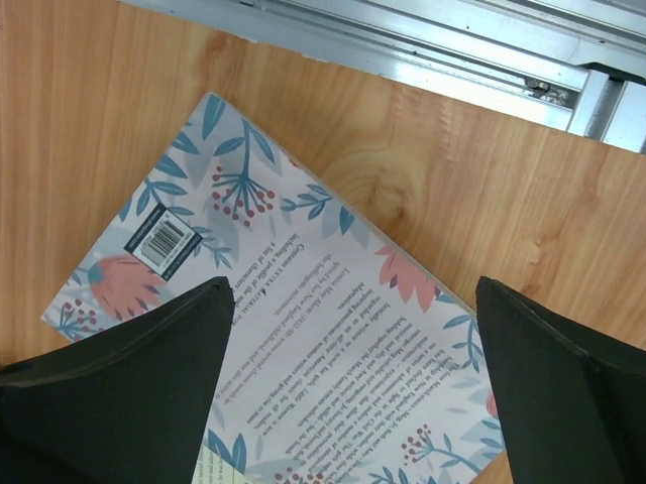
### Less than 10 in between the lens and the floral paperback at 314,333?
Yes.

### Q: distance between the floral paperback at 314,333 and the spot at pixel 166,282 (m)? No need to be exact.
0.07 m.

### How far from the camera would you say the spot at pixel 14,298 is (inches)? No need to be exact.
9 in.

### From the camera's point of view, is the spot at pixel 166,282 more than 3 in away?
Yes.

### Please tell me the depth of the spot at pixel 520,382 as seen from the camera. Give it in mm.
105 mm.

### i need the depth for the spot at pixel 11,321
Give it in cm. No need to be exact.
23 cm.

